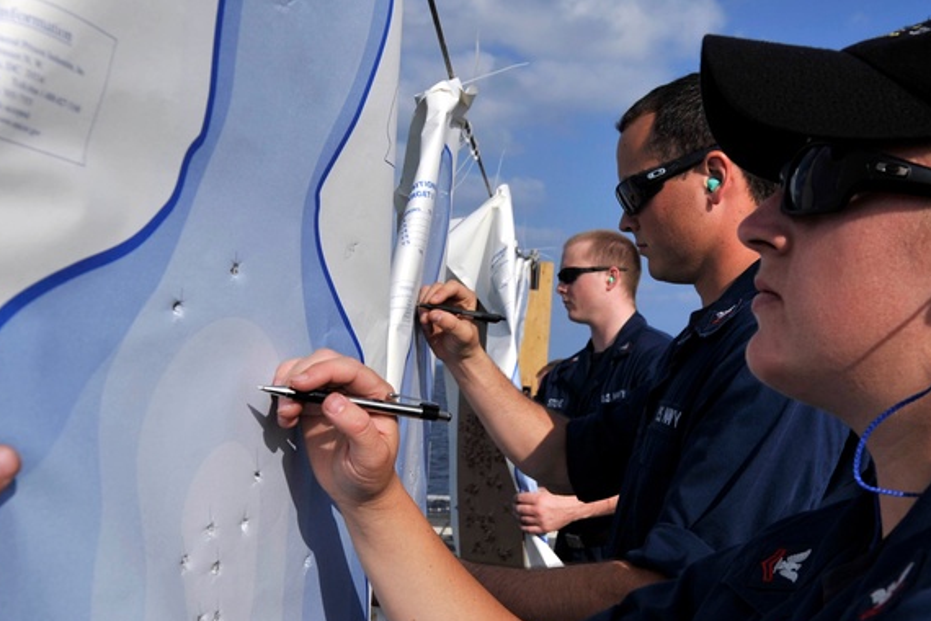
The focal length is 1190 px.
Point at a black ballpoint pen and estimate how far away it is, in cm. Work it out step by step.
Location: (365, 402)
Opposite edges: (262, 388), (451, 415)
Size in pixels = √((451 - 262)² + (415 - 388)²) = 191 px
Real size ≈ 12.9 cm
Distance = focal length × real size / size in pixels = 1190 × 12.9 / 191 = 80.4 cm
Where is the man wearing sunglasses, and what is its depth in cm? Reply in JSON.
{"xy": [673, 427], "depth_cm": 120.4}
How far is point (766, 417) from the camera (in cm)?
105.7
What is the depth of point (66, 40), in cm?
55.3
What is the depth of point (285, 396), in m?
0.774
